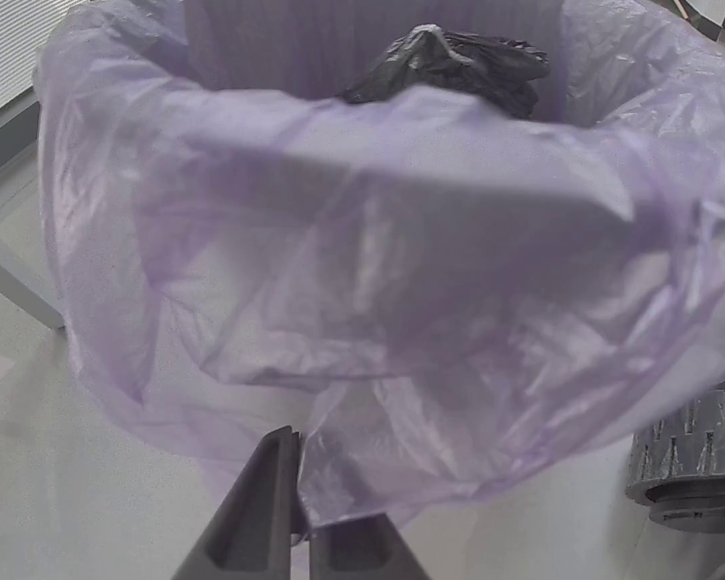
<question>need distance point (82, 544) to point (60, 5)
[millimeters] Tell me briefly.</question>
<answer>About 750 mm apart.</answer>
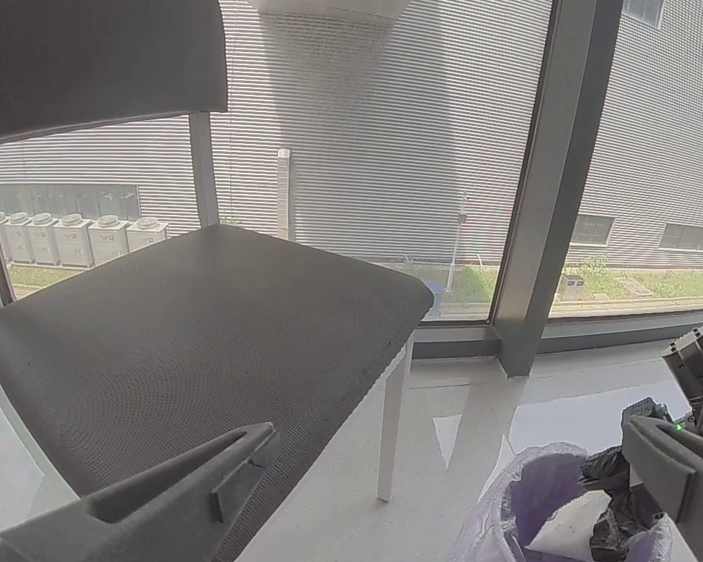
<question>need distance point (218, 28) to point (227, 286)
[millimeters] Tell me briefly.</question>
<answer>About 372 mm apart.</answer>
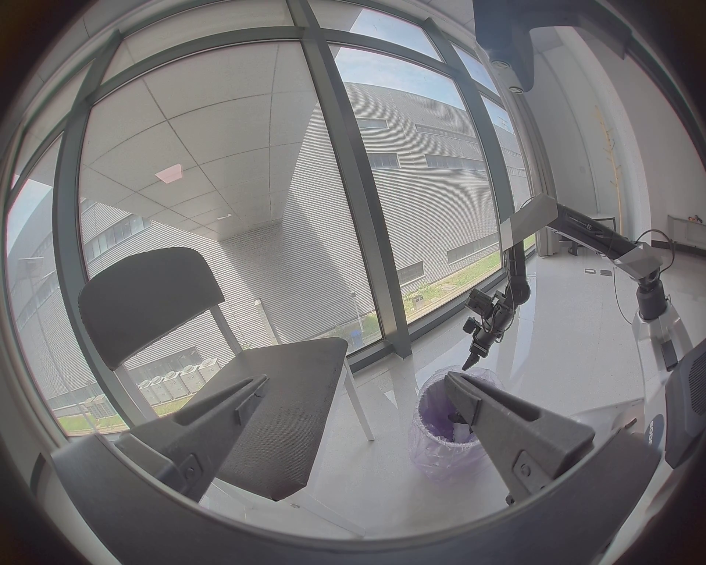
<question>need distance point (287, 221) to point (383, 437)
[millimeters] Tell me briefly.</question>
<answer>About 939 mm apart.</answer>
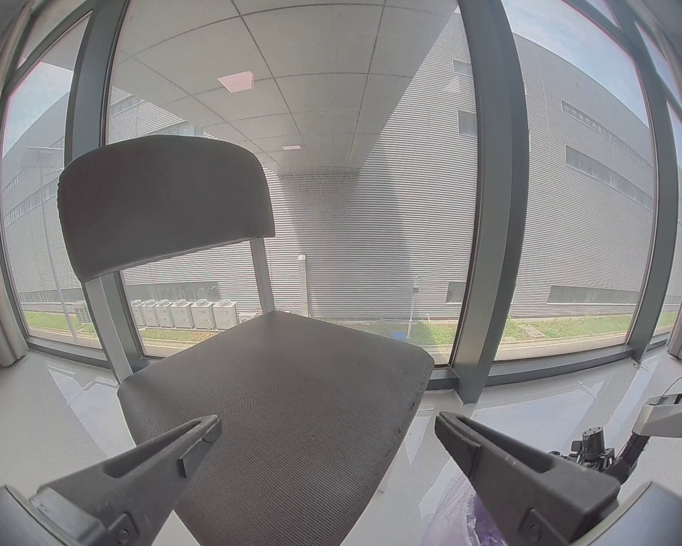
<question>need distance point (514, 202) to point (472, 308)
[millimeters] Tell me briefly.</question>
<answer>About 375 mm apart.</answer>
